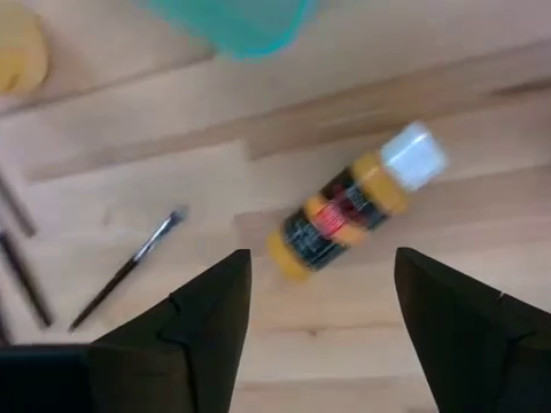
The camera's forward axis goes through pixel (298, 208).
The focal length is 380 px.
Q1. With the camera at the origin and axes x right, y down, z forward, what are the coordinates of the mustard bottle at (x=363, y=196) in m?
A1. (0.031, -0.003, 0.175)

